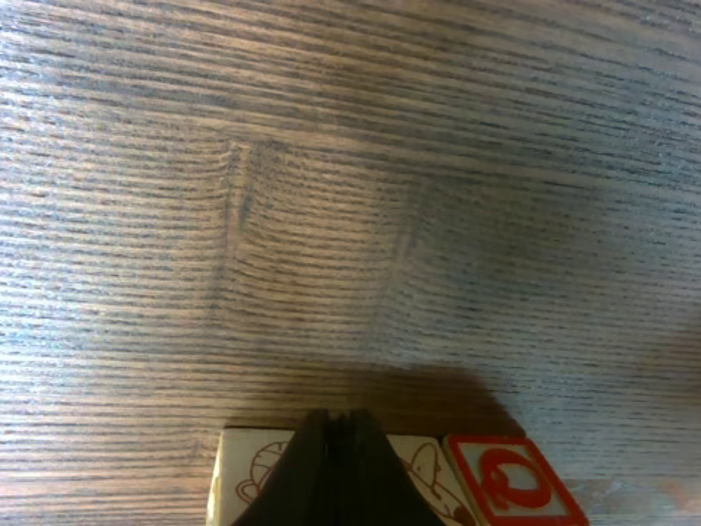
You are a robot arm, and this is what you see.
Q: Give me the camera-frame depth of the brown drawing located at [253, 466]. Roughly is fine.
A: 0.11 meters
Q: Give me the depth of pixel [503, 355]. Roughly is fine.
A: 0.13 meters
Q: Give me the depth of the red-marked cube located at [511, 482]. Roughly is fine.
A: 0.12 meters
